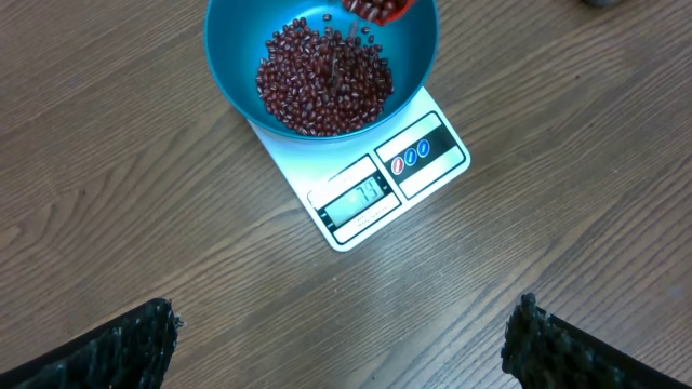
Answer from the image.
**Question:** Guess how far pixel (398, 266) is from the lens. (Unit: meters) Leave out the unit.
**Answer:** 0.324

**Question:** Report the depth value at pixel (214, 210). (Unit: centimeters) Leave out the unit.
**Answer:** 33.3

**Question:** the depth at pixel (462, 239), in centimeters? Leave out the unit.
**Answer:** 32.6

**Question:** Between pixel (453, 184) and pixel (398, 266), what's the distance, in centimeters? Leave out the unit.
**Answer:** 9.4

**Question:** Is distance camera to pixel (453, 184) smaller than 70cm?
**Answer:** yes

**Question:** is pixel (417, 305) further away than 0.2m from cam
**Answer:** yes

